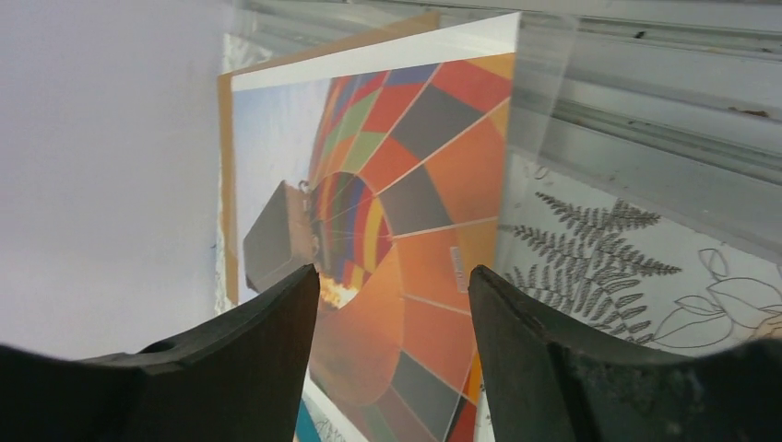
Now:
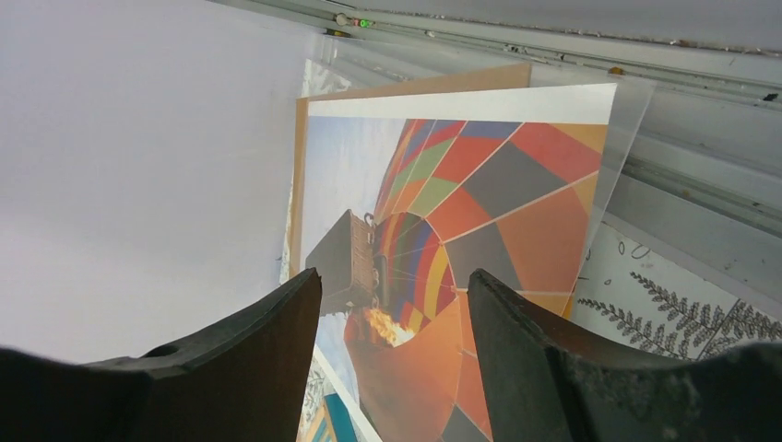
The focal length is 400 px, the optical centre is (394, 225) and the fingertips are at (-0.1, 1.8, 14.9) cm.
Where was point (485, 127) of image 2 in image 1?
[407, 73]
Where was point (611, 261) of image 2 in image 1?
[519, 186]
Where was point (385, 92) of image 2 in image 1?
[307, 55]
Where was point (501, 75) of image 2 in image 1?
[416, 22]
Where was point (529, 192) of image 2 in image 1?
[451, 128]
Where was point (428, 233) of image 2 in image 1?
[361, 188]
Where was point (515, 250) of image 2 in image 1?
[442, 187]
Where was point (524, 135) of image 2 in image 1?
[442, 75]
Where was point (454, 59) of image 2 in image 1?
[368, 18]
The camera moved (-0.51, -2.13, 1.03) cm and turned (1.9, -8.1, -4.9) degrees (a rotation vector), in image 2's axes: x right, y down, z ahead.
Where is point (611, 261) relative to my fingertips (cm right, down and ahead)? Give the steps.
Match in image 1: (519, 186)
Lens distortion: small
Corrected for the turn = (519, 186) rotated by (-1.9, 8.1, 4.9) degrees = (586, 211)
Shift in y = 211 - 261 = -50 px
Pixels from centre = 211 - 225 = -14 px
Depth = (focal length * move down - pixels from centre * move ahead) / shift = (400 * (-2.13) - (-14) * 1.03) / (-50) = (-852 - (-14.42)) / (-50) = -837.58 / (-50) = 16.8 cm
Right of the camera = (x - centre x) * depth / focal length = (611 - 394) * 16.8 / 400 = 9.1 cm
Down from the camera = (y - centre y) * depth / focal length = (261 - 225) * 16.8 / 400 = 1.5 cm
Offset = (right, down, depth) - fingertips = (9.1, 1.5, 16.8) - (-0.1, 1.8, 14.9) = (9.2, -0.3, 1.9) cm
Would closing now pinch that exact spot? no
